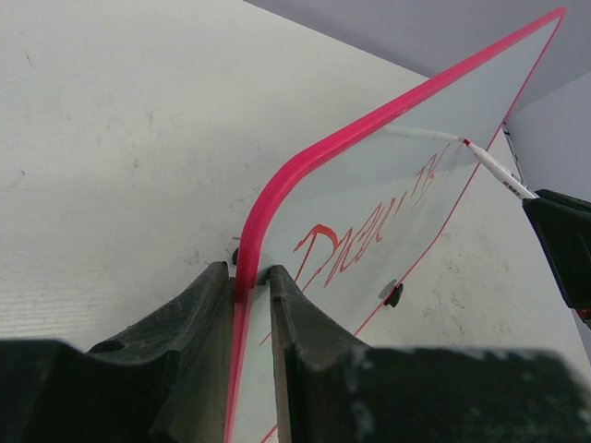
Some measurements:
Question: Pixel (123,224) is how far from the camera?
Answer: 13.5in from the camera.

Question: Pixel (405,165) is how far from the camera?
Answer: 8.9in from the camera.

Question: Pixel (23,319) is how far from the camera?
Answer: 10.8in from the camera.

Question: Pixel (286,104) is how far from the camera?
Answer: 20.6in from the camera.

